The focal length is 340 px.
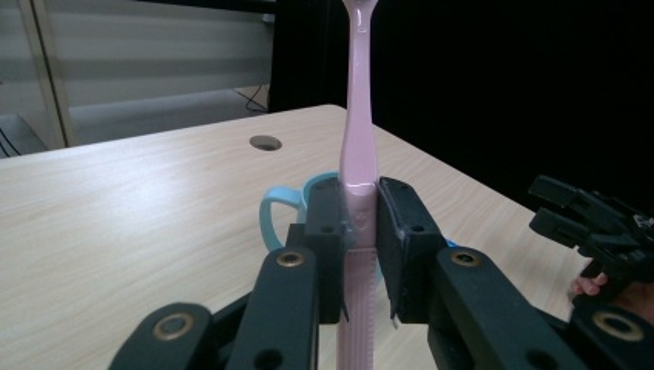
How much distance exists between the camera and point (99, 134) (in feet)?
4.795

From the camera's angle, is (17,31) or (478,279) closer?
(478,279)

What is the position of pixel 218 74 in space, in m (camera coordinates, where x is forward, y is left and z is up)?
(1.602, 0.523, 0.531)

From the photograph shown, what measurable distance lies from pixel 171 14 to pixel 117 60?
27.4cm

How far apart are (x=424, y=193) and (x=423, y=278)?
43.8 centimetres

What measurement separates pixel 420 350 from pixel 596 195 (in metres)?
0.258

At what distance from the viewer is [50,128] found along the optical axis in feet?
3.904

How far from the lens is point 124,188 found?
355 mm

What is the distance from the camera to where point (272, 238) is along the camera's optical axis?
286mm

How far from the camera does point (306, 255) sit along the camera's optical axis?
2.73 inches

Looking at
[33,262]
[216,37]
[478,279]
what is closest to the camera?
[478,279]

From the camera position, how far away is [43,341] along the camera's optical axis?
21.8 centimetres

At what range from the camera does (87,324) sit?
23.3 centimetres

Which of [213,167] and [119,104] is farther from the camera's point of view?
[119,104]

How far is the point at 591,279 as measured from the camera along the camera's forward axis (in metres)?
0.339

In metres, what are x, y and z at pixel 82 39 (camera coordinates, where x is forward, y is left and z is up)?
(1.136, 0.838, 0.501)

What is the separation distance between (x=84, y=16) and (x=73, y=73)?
198 millimetres
